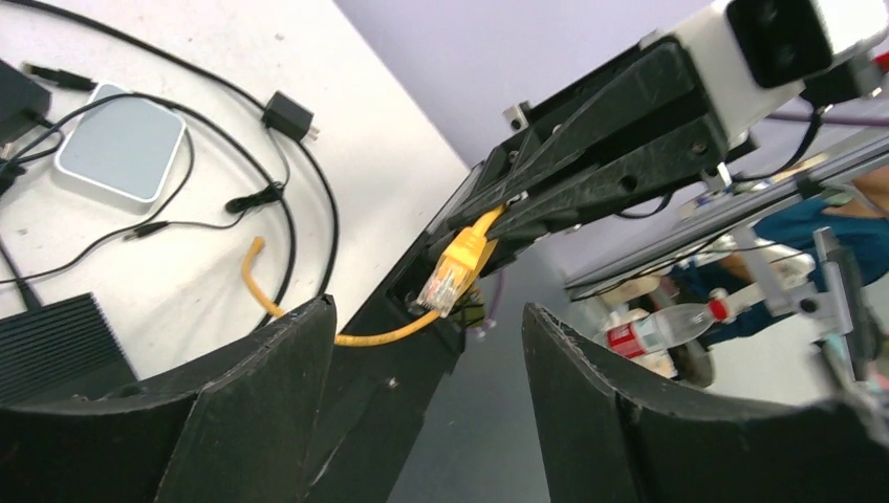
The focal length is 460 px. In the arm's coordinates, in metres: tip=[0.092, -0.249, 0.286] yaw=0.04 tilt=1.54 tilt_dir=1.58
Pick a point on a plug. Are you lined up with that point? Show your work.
Plug: pixel (288, 117)
Spot straight below the gripper: (426, 308)
Offset right in the image ~ 0.003 m
Offset up in the image ~ 0.347 m
Image right, in the arm's axes = (cos(yaw), sin(yaw)) = (cos(0.04), sin(0.04)) = (0.999, 0.040)
Image up, in the arm's axes = (-sin(yaw), cos(yaw)) = (-0.040, 0.999)
Move = offset right * image right + offset up * image up = 0.003 * (0.999, 0.040) + 0.347 * (-0.040, 0.999) = (-0.011, 0.347) m
Target = tip + move = (0.092, -0.249) + (-0.011, 0.347) = (0.081, 0.098) m
Distance to move = sqrt((-0.011)**2 + 0.347**2) = 0.347 m
Lined up (within 0.02 m)? 0.347 >= 0.02, so no
